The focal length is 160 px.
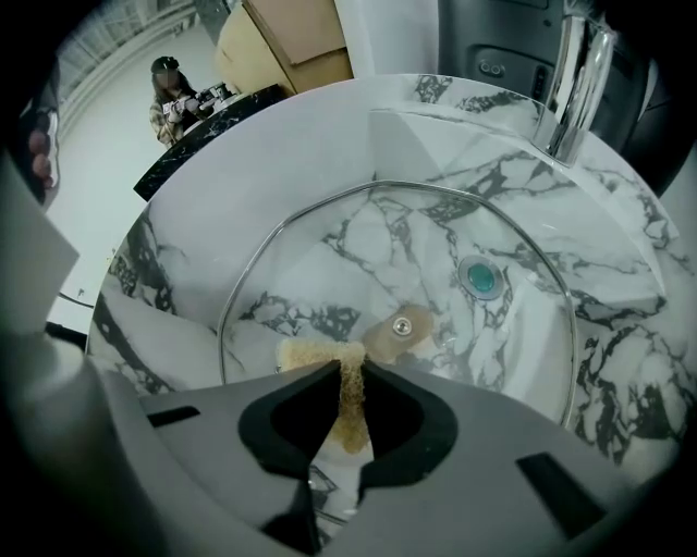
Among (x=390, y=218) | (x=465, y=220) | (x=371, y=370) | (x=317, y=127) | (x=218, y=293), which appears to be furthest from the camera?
(x=390, y=218)

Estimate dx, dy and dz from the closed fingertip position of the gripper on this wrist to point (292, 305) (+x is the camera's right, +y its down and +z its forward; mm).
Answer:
(-63, -23, 83)

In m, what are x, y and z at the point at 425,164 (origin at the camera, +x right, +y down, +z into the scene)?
(0.085, -0.133, 0.157)

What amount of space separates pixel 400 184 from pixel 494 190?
0.123 metres

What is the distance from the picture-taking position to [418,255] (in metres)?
0.191

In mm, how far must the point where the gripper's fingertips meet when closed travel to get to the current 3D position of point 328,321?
70

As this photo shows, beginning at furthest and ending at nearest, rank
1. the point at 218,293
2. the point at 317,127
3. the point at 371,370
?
the point at 218,293 → the point at 317,127 → the point at 371,370

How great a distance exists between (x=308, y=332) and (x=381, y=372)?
107 millimetres

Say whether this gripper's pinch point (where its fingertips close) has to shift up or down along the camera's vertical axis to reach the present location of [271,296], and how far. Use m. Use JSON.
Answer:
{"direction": "up", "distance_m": 0.032}

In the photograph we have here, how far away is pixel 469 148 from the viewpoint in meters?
0.108

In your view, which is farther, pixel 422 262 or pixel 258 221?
pixel 422 262

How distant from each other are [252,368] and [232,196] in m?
0.181

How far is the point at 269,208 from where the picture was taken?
0.147 metres

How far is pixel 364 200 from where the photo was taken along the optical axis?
245mm

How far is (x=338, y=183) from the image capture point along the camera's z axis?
19.0 cm

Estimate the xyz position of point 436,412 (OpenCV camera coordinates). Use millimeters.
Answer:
(32, 50, 48)

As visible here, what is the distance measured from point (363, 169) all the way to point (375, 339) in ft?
0.706

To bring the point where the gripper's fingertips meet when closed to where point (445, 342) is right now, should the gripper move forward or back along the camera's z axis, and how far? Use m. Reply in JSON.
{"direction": "forward", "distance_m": 0.036}

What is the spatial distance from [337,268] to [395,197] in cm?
14.6

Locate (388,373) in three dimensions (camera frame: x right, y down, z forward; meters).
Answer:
(0.021, 0.052, 0.083)

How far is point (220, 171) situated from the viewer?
95 mm

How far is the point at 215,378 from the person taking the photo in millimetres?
138

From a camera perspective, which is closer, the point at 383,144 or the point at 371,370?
the point at 371,370

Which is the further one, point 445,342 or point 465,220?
point 465,220

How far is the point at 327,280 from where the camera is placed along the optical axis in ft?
0.647

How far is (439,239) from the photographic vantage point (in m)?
0.196

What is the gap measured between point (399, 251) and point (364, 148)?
0.142 meters
